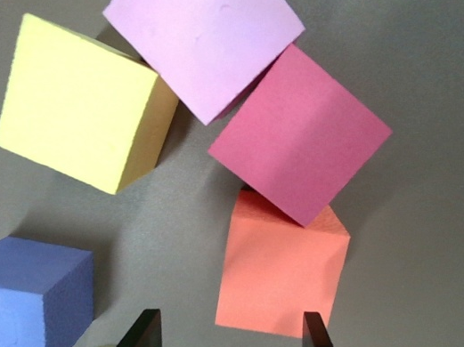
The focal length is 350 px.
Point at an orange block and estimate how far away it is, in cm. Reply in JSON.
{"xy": [279, 272], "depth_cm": 17.5}
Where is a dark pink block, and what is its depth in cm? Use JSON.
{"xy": [299, 136], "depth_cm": 15.5}
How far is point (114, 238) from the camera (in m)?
0.24
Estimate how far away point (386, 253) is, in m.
0.23
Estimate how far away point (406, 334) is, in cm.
25.2
